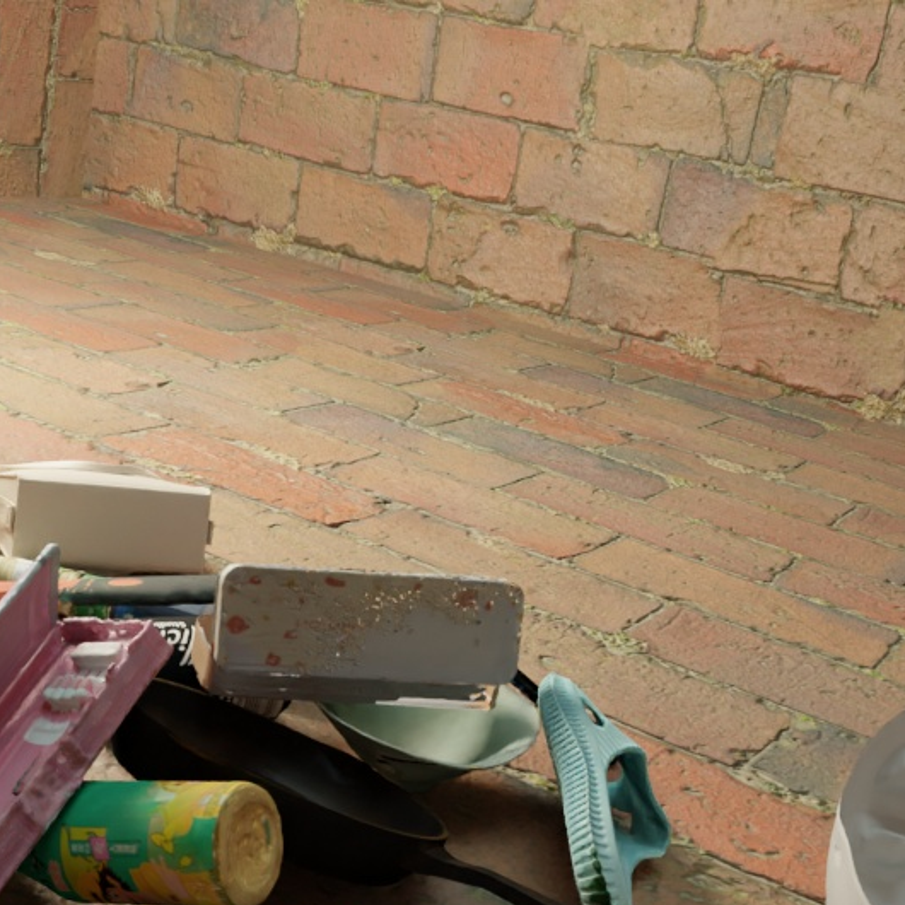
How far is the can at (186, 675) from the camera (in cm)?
114.1
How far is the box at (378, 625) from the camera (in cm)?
108.2
